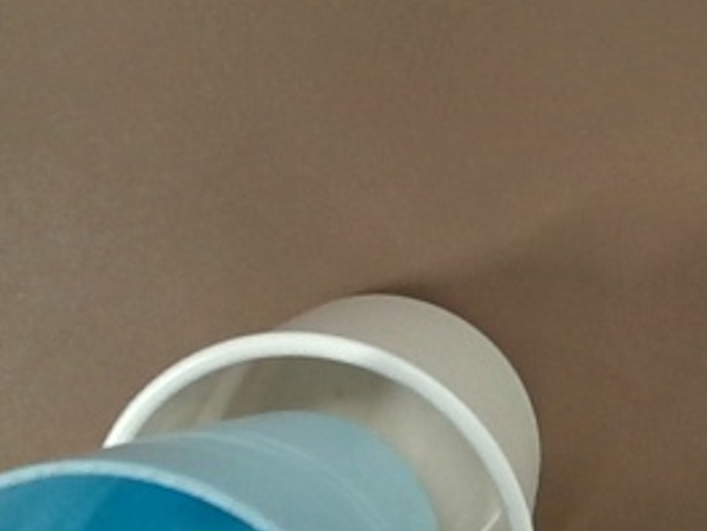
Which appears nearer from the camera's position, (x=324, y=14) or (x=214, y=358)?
(x=214, y=358)

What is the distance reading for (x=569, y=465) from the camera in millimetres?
278

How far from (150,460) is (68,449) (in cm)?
18.6

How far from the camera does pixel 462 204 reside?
0.909 ft

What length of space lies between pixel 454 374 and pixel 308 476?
0.068m

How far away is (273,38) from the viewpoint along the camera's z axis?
0.284 metres

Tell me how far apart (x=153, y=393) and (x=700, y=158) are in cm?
14.8

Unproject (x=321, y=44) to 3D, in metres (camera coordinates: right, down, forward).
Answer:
(-0.008, -0.059, 0.281)

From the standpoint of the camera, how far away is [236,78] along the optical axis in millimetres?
288

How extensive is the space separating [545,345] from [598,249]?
0.098ft

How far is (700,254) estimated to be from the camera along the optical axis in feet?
0.863

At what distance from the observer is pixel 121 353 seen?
0.306 m

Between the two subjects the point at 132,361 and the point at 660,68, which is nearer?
the point at 660,68

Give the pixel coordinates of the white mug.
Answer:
[425,404]

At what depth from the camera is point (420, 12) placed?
27.4 cm

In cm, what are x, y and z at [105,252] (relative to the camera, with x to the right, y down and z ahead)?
(-6.9, -0.4, 30.3)

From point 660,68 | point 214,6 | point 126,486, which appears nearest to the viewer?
point 126,486

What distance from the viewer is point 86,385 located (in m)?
0.310
